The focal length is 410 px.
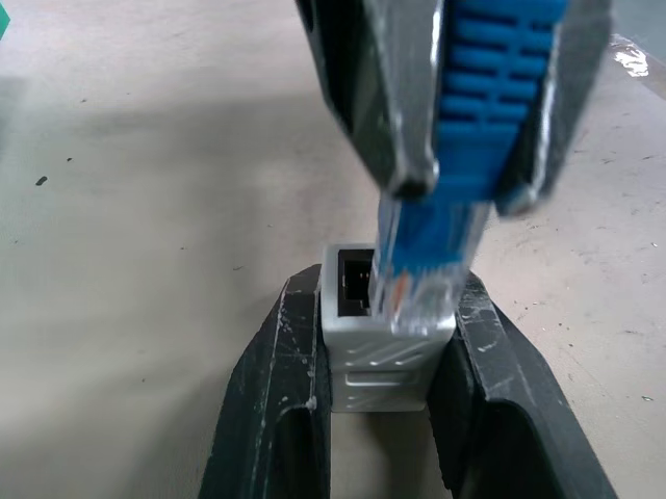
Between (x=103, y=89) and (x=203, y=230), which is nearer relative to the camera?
(x=203, y=230)

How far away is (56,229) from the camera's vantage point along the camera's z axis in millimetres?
116

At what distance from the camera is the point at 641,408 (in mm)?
86

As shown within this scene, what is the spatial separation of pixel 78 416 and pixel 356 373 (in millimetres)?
59

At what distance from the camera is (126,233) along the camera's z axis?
11.5 cm

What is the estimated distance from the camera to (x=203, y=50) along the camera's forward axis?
18.5 centimetres

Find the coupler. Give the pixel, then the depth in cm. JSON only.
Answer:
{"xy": [380, 348], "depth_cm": 6.8}

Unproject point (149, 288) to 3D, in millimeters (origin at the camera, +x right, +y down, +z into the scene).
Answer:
(-46, 10, 103)

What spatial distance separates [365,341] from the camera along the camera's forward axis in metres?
0.07

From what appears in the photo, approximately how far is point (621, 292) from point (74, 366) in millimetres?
133

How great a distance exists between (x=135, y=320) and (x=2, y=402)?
3.0cm

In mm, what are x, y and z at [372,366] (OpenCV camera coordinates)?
(7, 20, 71)

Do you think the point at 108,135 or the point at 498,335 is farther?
the point at 108,135

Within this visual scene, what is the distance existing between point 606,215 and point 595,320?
0.130 feet

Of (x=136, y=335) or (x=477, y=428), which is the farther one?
(x=136, y=335)

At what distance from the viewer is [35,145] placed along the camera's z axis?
0.14 metres

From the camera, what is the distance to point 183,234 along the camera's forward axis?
0.12 meters

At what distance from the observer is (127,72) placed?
0.572ft
